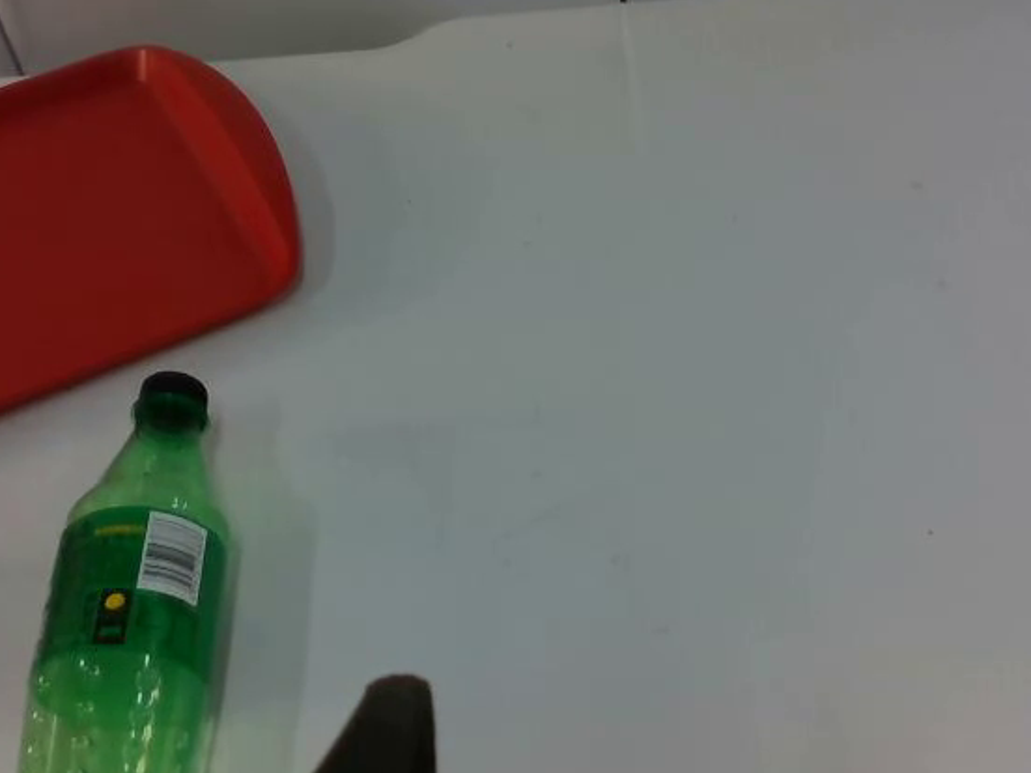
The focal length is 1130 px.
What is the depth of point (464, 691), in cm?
43.0
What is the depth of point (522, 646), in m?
0.440
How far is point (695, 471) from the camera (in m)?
0.487
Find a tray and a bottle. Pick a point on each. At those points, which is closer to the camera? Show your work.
Tray: at (94, 211), depth ≈ 62.6 cm
Bottle: at (118, 716), depth ≈ 37.8 cm
Compare the depths: 37.8 < 62.6
Closer to the camera: bottle
